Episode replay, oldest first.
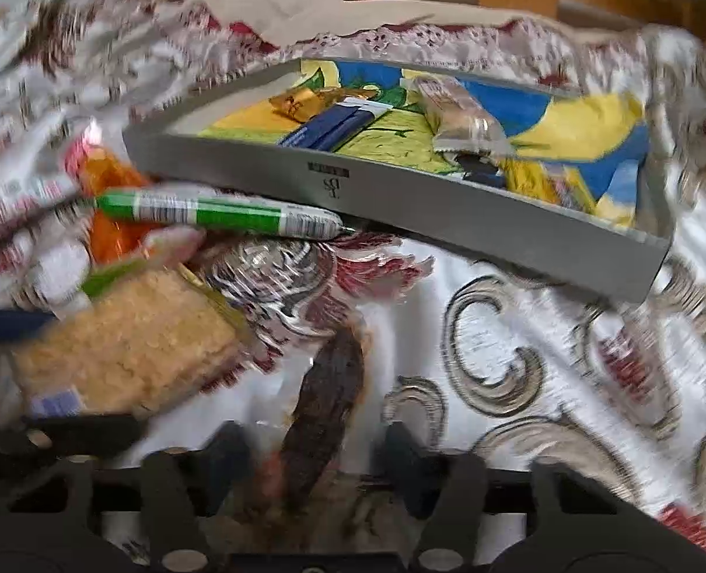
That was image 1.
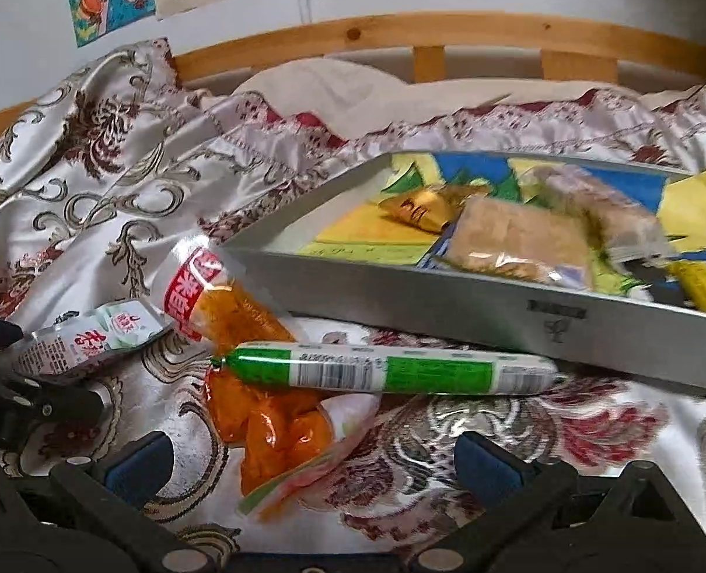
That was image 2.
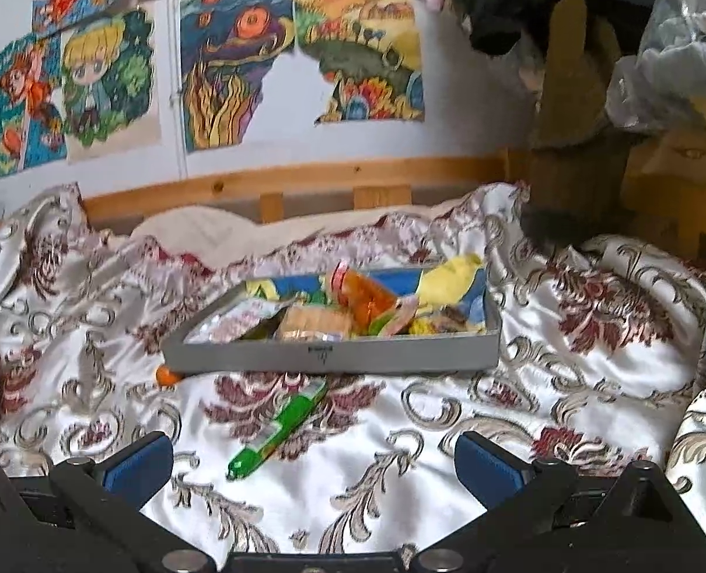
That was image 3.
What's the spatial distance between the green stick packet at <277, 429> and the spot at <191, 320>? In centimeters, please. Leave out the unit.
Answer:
23.6
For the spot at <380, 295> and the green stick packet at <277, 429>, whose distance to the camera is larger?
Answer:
spot at <380, 295>
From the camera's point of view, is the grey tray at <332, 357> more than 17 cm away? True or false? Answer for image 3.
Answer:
True
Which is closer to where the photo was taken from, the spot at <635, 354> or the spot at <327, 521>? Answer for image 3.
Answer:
spot at <327, 521>
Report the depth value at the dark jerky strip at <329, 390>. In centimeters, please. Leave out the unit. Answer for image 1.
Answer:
16.6
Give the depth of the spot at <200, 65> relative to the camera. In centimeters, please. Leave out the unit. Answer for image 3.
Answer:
82.8
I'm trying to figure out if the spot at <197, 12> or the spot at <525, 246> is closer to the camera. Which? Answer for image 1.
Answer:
spot at <525, 246>
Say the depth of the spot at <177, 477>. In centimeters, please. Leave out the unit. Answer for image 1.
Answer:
7.5
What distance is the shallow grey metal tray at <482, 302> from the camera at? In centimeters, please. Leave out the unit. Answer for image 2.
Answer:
17.4
